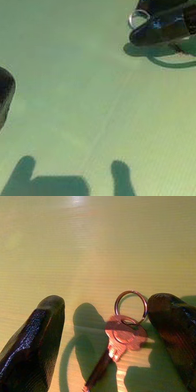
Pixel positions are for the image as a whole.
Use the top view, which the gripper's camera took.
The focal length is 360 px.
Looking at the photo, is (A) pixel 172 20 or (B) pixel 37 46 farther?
(B) pixel 37 46

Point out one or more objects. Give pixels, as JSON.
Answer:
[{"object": "small ring", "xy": [142, 14]}]

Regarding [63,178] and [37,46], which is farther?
[37,46]

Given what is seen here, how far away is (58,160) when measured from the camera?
315 millimetres

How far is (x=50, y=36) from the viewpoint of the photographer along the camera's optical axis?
0.381 meters

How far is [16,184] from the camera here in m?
0.306

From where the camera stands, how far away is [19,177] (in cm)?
30.9

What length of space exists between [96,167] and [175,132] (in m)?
0.076

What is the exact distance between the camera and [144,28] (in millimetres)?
334

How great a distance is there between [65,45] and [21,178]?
143 millimetres

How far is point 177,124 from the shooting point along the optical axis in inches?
12.77

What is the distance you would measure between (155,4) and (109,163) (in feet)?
0.525

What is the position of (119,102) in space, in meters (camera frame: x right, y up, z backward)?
(0.020, -0.003, -0.338)

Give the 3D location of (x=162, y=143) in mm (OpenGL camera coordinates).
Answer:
(56, -39, -317)

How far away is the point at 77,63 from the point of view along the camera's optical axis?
362 mm

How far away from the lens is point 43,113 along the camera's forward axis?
33.7 centimetres

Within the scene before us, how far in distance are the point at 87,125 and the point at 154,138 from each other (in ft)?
0.196
